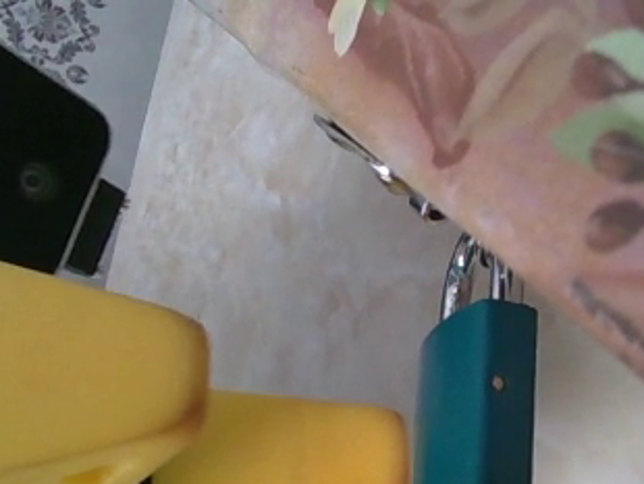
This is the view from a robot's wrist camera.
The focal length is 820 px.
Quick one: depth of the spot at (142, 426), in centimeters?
9 cm
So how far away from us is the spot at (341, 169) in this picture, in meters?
0.29 m
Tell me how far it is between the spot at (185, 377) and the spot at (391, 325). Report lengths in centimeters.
14 cm
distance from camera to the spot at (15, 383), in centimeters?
9 cm
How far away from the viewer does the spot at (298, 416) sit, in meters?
0.14 m
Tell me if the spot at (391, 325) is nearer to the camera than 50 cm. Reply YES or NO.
YES
